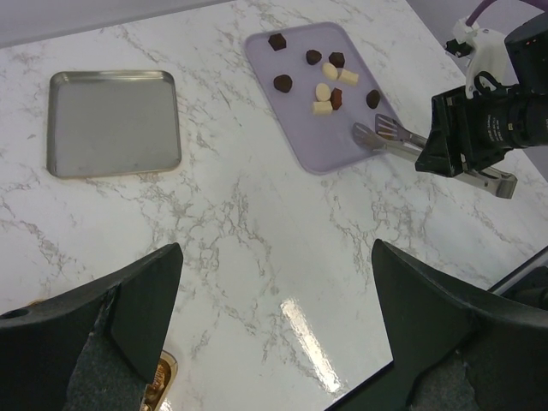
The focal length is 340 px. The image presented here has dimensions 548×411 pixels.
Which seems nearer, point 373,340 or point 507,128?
point 507,128

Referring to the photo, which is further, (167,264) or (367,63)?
(367,63)

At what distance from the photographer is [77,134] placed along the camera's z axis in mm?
501

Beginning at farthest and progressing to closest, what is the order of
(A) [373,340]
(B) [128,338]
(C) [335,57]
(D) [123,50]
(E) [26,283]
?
(C) [335,57]
(D) [123,50]
(A) [373,340]
(E) [26,283]
(B) [128,338]

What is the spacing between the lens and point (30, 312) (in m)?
0.074

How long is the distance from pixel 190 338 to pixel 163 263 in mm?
355

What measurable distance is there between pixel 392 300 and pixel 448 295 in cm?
4.0

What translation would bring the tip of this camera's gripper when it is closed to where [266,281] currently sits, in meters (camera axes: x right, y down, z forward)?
(-0.016, 0.088, 0.334)

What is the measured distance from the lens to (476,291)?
88 millimetres

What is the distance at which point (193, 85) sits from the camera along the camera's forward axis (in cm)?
57.3

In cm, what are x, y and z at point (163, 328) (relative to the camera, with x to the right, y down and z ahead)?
(-4.3, 4.5, 12.4)

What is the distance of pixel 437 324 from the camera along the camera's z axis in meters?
0.088

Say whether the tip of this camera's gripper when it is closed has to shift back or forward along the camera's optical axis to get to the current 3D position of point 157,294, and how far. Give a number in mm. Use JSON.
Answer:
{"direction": "back", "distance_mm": 31}

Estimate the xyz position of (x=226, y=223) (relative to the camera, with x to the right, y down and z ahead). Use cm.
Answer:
(-7.8, 2.4, 50.1)

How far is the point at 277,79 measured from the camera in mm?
590

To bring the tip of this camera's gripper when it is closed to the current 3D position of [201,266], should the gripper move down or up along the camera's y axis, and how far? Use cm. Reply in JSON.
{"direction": "down", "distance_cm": 6.5}

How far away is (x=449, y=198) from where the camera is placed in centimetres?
59.9

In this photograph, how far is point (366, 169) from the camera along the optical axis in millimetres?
584

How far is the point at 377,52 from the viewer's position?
691 mm

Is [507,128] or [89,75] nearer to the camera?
[507,128]

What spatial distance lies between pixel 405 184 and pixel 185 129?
387 millimetres

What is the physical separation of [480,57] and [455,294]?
0.367 m

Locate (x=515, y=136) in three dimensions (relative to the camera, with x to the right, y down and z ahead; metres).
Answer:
(0.241, -0.072, 0.337)

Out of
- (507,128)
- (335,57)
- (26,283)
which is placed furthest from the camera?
(335,57)

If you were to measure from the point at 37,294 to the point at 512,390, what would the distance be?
505mm

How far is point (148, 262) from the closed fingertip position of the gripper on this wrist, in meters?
0.056

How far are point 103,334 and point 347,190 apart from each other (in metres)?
0.508
